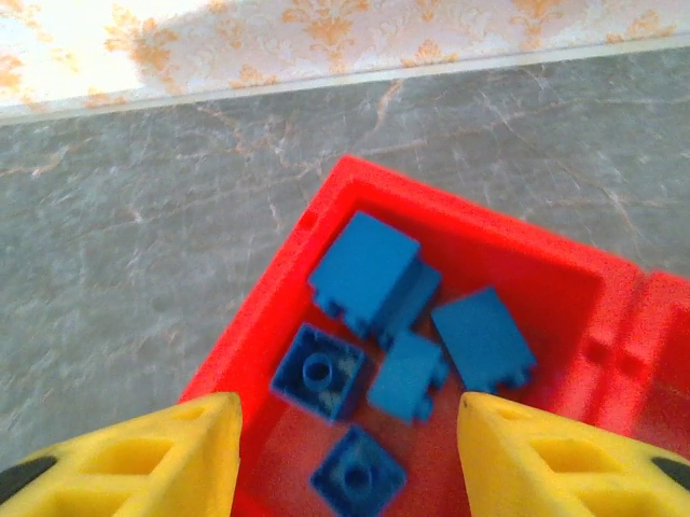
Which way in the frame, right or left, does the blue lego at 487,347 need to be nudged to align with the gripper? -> left
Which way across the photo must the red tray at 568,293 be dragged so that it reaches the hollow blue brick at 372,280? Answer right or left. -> left
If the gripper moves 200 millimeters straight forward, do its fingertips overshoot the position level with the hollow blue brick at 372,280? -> yes
